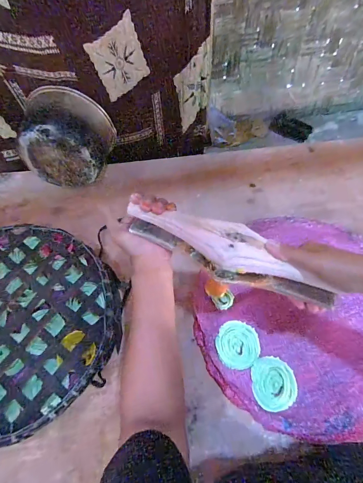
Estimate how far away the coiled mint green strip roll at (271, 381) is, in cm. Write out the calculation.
Opposite edges: (272, 356), (272, 412)
Physical size ≈ 8.9 cm
Size in pixels = 412 − 356 = 56 px
Focal length ≈ 290 px
Distance from the camera = focal length × physical size / size in pixels = 290 × 8.9 / 56 = 46.1 cm
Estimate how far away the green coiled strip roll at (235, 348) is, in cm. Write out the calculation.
Opposite edges: (238, 320), (238, 370)
Physical size ≈ 8.4 cm
Size in pixels = 370 − 320 = 50 px
Distance from the camera = focal length × physical size / size in pixels = 290 × 8.4 / 50 = 48.7 cm
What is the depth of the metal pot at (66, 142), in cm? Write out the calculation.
Opposite edges: (66, 86), (67, 187)
Physical size ≈ 21.3 cm
Size in pixels = √((67 − 66)² + (187 − 86)²) = 101 px
Distance from the camera = focal length × physical size / size in pixels = 290 × 21.3 / 101 = 61.2 cm
